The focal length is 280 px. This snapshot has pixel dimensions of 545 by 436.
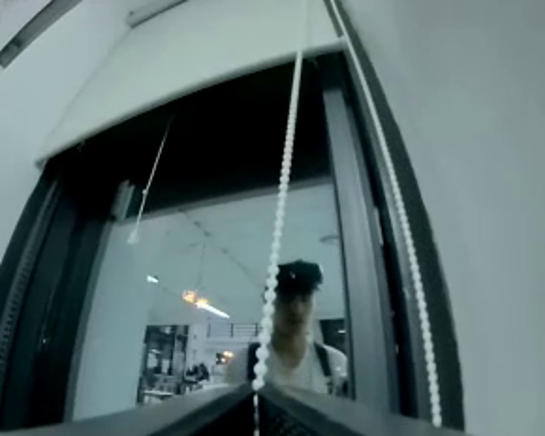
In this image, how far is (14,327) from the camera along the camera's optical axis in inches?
16.94

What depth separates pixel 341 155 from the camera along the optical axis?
14.46 inches

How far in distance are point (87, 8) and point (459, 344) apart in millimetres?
1306

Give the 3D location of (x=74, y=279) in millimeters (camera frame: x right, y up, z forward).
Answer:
(-493, -144, 605)

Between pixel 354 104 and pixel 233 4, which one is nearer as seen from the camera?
pixel 354 104

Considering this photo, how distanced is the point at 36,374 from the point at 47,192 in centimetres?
43.5

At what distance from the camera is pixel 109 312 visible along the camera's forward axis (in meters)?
0.617

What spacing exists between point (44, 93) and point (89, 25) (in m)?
0.368

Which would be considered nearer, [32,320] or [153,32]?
[32,320]

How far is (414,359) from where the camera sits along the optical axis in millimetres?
191

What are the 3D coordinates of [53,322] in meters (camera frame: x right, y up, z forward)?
(-0.505, -0.232, 0.524)

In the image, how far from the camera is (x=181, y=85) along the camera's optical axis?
1.622 ft

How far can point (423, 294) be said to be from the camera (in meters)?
0.213

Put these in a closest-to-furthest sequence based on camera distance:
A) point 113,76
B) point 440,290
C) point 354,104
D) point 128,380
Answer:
1. point 440,290
2. point 354,104
3. point 128,380
4. point 113,76

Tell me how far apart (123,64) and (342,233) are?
0.801 metres

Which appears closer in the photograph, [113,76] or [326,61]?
[326,61]

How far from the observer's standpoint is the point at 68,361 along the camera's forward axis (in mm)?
529

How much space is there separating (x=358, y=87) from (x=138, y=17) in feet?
3.597

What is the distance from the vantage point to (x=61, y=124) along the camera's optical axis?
645 mm

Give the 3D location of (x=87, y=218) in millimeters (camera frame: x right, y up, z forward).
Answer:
(-498, 5, 681)

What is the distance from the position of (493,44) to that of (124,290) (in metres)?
0.751

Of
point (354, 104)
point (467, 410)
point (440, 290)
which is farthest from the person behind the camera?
point (354, 104)

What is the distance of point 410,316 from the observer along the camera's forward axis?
20.9cm
